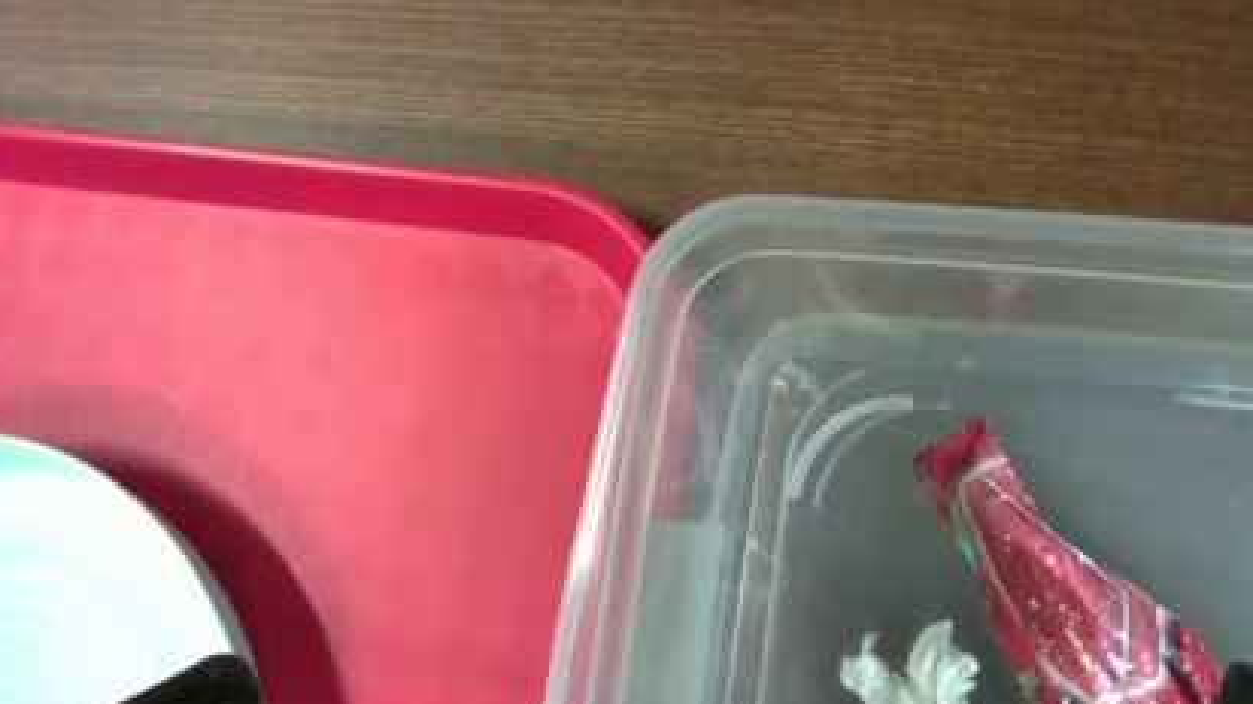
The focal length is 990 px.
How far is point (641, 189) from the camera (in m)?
0.268
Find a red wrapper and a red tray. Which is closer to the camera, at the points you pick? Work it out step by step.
Red wrapper: at (1117, 669), depth ≈ 21.3 cm
Red tray: at (295, 332), depth ≈ 27.2 cm
Depths: 21.3 < 27.2
Closer: red wrapper
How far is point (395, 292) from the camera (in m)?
0.269
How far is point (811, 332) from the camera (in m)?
0.243
